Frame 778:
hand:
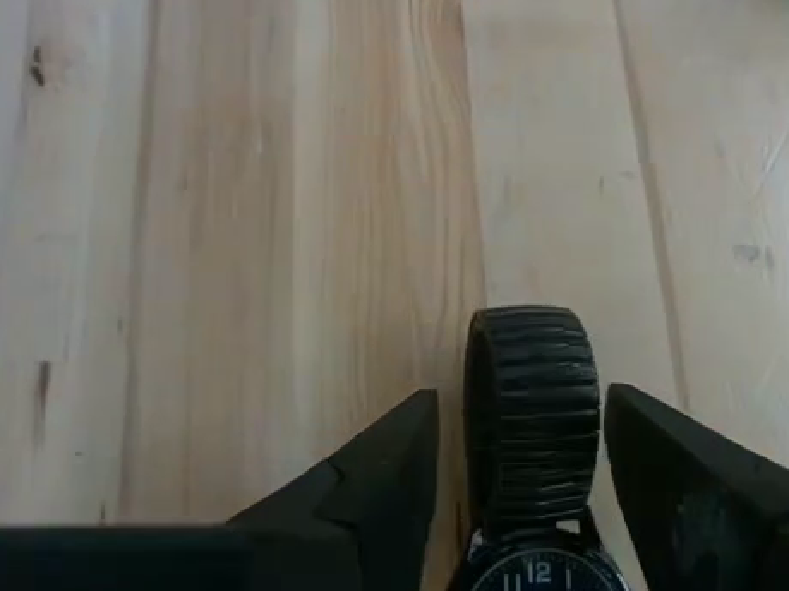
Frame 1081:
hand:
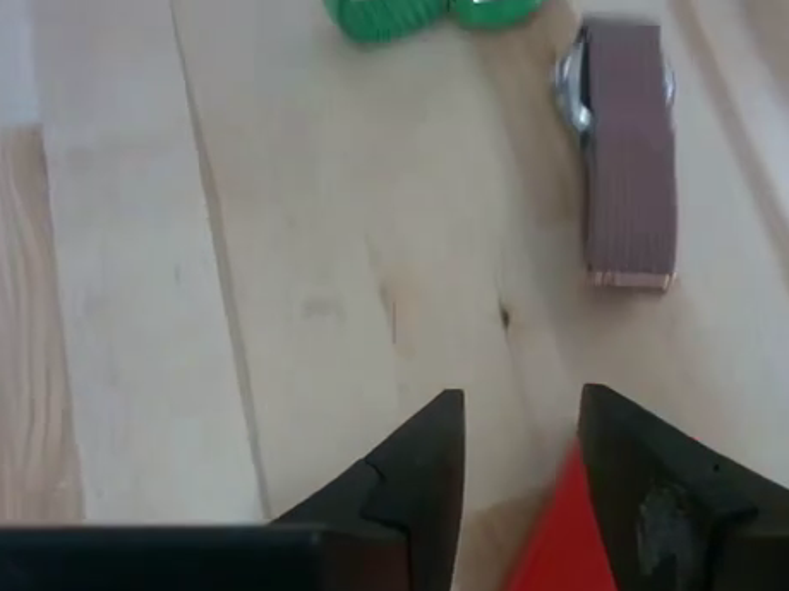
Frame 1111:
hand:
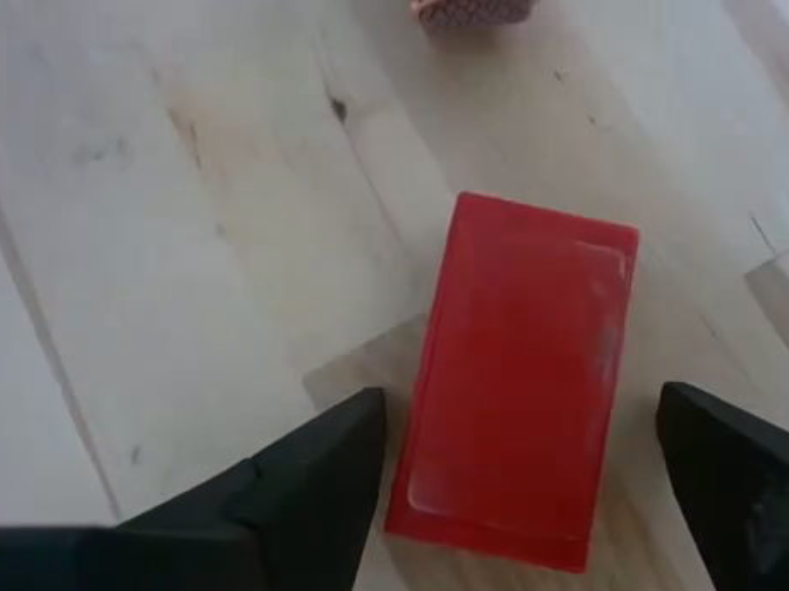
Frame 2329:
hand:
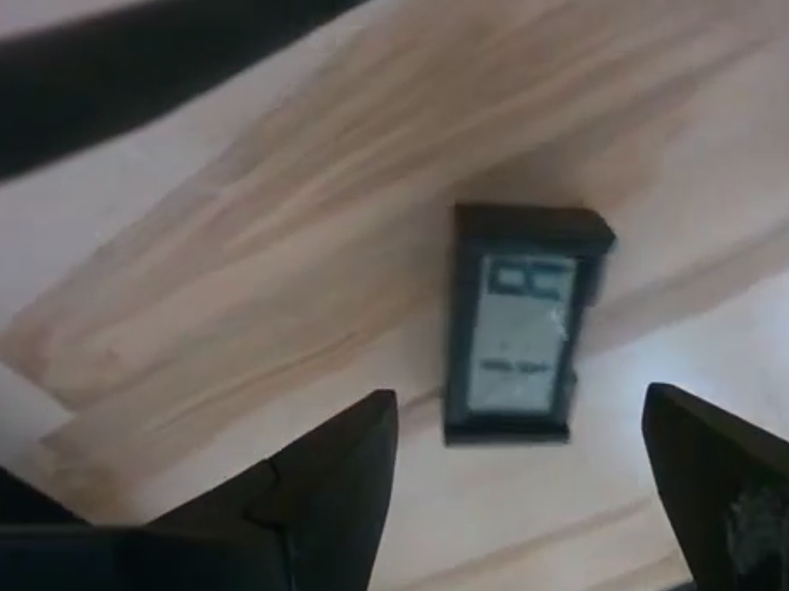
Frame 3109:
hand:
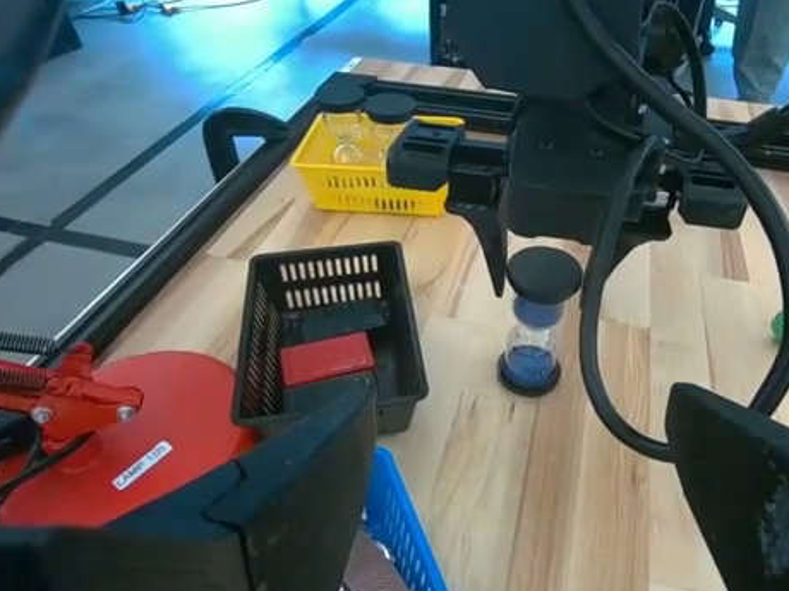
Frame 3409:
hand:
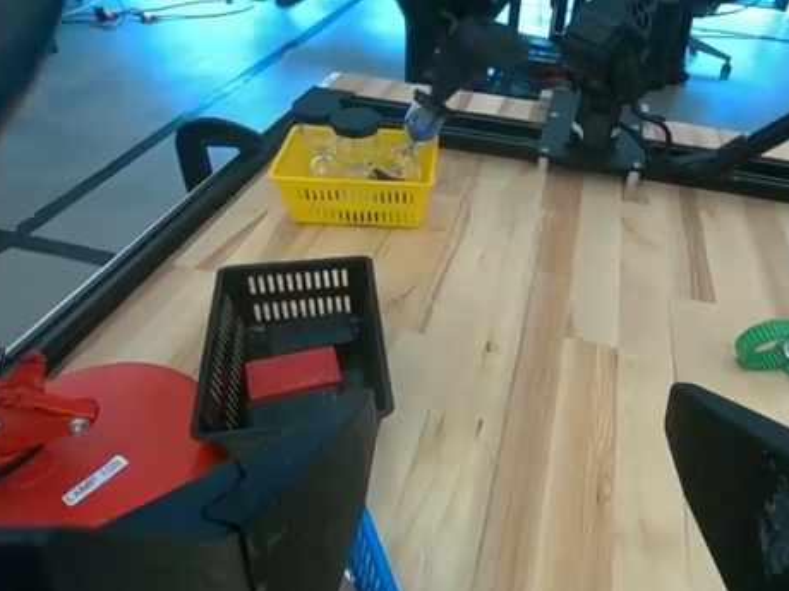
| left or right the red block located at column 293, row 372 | left |
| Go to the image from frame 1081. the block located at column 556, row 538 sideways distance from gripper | 1.1 cm right |
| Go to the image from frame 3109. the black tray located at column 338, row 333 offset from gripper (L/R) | 11.3 cm left |
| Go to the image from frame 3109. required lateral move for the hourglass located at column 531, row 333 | right |
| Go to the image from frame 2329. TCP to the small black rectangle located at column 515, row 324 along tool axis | 2.6 cm |
